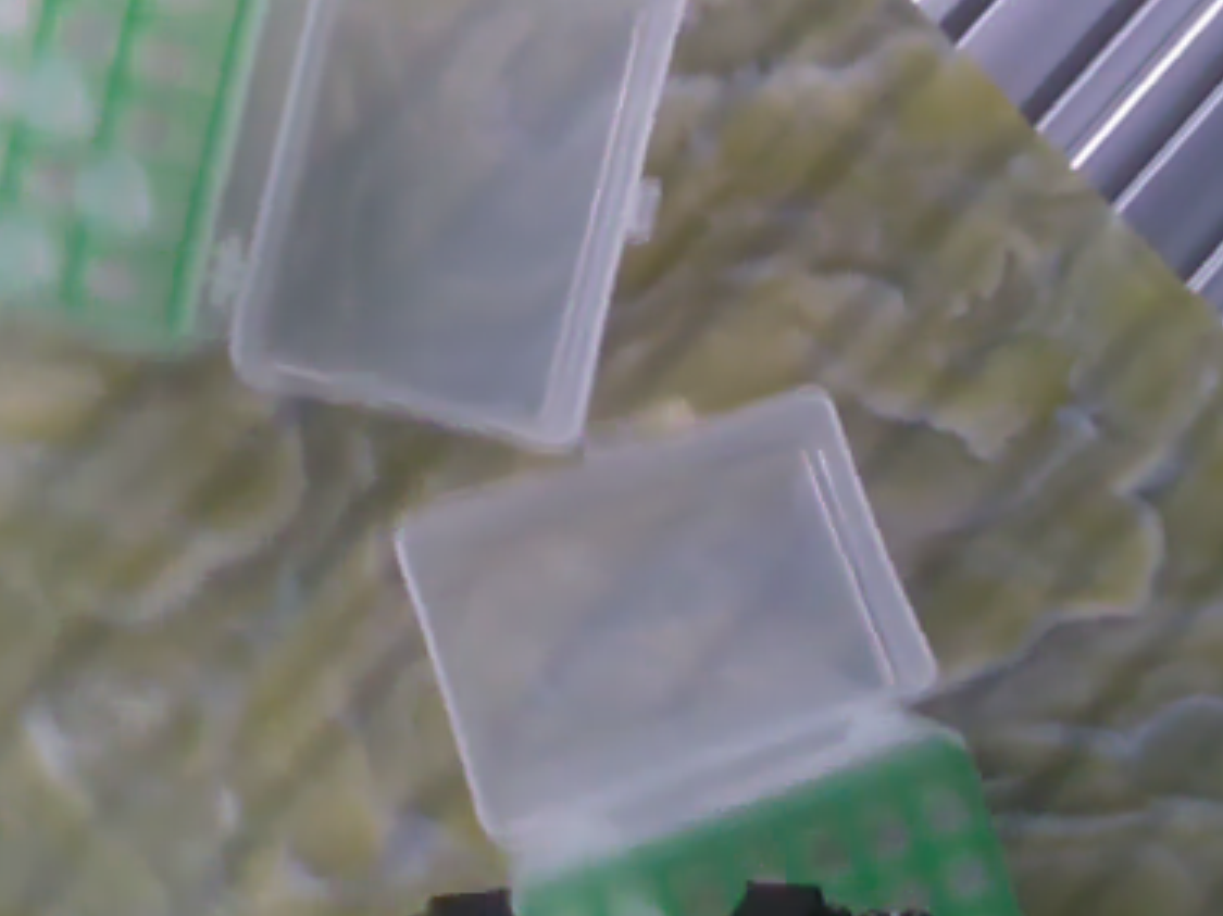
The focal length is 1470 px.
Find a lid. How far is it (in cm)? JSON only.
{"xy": [660, 601], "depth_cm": 50.3}
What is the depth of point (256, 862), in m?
0.491
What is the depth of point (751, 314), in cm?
50.2
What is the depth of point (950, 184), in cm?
50.8
